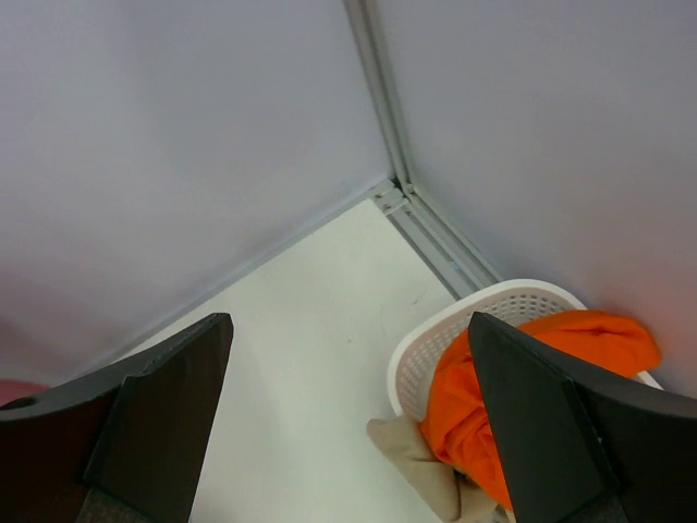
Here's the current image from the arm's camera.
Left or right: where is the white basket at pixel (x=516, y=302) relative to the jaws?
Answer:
Right
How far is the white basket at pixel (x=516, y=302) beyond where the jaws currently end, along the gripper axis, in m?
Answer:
About 0.219 m
